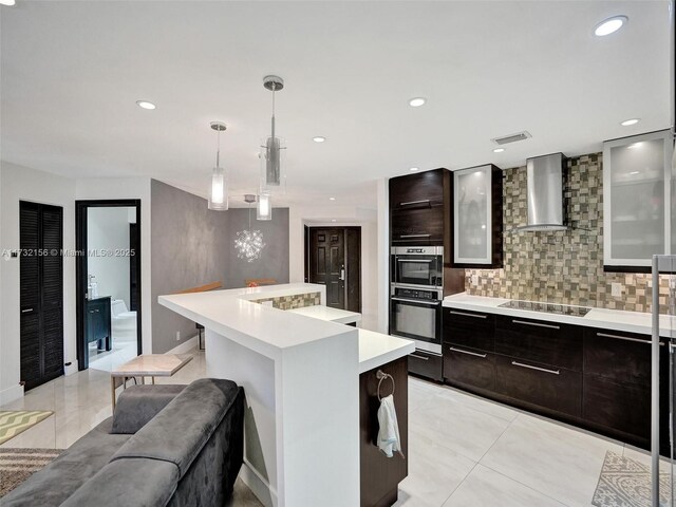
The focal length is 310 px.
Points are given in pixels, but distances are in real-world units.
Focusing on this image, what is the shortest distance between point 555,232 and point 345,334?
311 centimetres

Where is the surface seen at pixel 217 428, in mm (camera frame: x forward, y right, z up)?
(1424, -549, -793)

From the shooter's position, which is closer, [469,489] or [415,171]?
[469,489]

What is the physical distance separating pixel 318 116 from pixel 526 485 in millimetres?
2897

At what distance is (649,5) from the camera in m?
1.26

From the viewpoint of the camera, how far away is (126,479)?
978 mm

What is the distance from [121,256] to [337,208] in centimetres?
385

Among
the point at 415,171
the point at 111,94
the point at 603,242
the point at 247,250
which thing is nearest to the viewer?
the point at 111,94

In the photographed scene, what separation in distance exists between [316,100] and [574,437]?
3.35 metres

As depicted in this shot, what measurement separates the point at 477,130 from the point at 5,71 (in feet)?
9.83

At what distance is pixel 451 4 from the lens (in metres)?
1.24

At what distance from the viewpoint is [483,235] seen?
11.8ft

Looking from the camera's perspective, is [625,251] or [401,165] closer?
[625,251]

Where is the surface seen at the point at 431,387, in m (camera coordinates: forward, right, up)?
(3.65, 1.09, -1.55)

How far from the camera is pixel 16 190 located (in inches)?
136

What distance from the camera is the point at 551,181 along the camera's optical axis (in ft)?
10.3

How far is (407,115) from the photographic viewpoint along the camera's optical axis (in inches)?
87.9

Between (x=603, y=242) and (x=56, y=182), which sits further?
(x=56, y=182)

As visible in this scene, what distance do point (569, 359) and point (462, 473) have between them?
1.45 m

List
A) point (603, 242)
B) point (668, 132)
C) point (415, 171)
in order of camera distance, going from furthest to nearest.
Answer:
point (415, 171), point (603, 242), point (668, 132)

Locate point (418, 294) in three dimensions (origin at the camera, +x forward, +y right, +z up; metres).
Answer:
(3.83, 0.99, -0.50)

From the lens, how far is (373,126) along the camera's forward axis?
7.98ft

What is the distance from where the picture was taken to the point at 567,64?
163 centimetres
